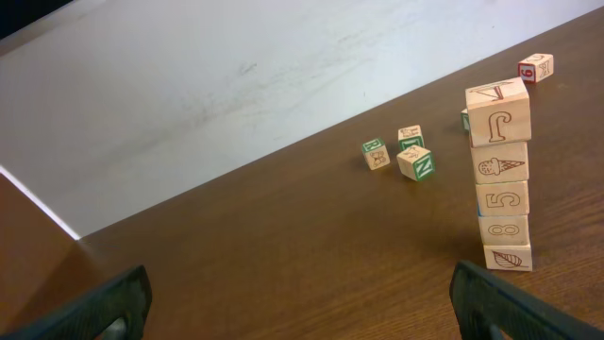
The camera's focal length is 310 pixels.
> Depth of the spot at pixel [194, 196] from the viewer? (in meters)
0.621m
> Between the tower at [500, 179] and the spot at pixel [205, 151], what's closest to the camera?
the tower at [500, 179]
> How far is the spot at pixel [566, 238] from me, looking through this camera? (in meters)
0.249m
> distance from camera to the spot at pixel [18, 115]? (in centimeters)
55.5cm
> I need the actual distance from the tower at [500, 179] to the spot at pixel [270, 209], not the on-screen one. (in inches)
12.9in
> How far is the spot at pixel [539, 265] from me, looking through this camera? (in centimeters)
24.1cm
